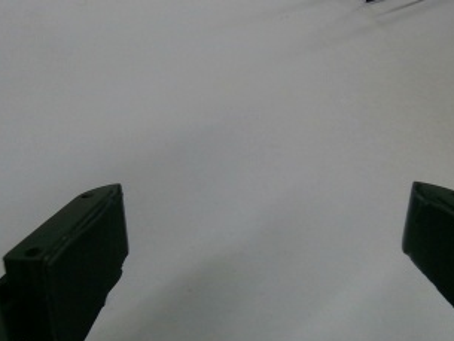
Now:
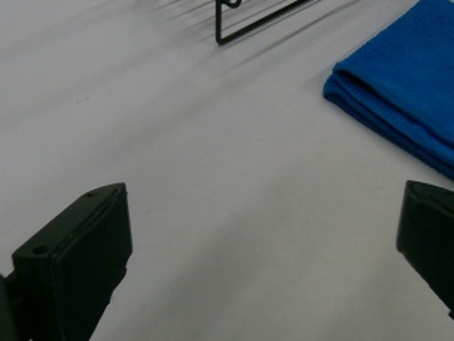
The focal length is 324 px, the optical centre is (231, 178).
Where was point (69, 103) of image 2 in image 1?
[274, 19]
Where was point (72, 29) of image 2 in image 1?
out of view
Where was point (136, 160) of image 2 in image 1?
[329, 51]
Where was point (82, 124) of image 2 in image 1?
[287, 30]
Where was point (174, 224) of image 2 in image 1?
[366, 84]
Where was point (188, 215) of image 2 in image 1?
[373, 81]
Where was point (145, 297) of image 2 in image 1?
[359, 113]
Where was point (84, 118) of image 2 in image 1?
[287, 27]
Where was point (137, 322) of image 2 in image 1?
[358, 123]
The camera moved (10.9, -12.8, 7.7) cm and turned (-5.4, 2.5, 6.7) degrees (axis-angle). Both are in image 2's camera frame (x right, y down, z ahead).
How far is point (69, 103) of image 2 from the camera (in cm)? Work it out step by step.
Same point in image 1: (274, 19)
Lens distortion: small
Corrected for the turn = (274, 19) rotated by (5.4, -2.5, -6.7) degrees = (240, -23)
Shift in x = 240 − 69 = 171 px
Pixels from centre = 240 − 231 = 9 px
Depth = (focal length × move right − pixels from centre × move ahead) ÷ shift = (324 × 10.9 − 9 × 7.7) ÷ 171 = (3531.6 − 69.3) ÷ 171 = 3462.3 ÷ 171 = 20.2 cm
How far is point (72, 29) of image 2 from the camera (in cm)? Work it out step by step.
Same point in image 1: out of view, so can't triangulate
Depth ≈ 24.2 cm
